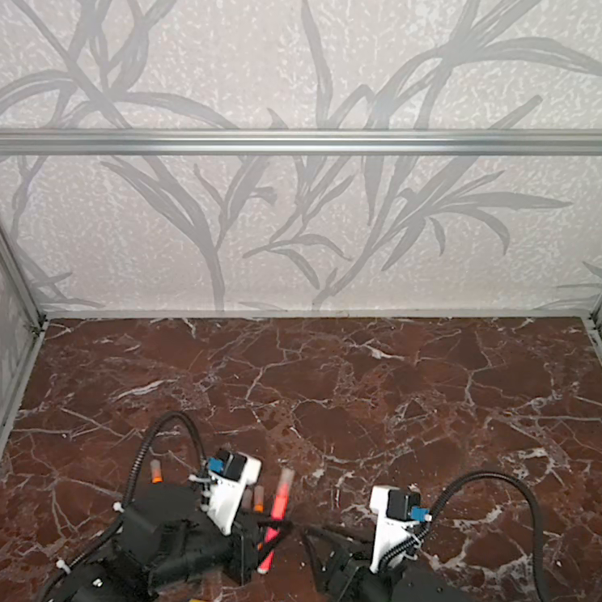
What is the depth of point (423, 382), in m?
1.134
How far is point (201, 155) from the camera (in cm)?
101.4
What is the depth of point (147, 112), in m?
0.944
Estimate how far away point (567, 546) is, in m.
0.926
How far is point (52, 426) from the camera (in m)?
1.071
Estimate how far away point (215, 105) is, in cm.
94.3
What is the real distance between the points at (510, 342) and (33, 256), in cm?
95.7
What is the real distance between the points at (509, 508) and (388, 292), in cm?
50.0
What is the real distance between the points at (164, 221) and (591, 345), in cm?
87.9
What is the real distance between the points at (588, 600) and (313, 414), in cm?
51.5
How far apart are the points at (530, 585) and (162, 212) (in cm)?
87.4
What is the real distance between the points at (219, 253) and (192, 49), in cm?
37.8
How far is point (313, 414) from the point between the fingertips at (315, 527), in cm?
36.9
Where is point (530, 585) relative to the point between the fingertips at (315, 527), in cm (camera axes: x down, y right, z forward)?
12.7, 32.4, 15.1
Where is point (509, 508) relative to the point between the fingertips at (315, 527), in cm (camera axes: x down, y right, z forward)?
3.3, 32.3, 23.4
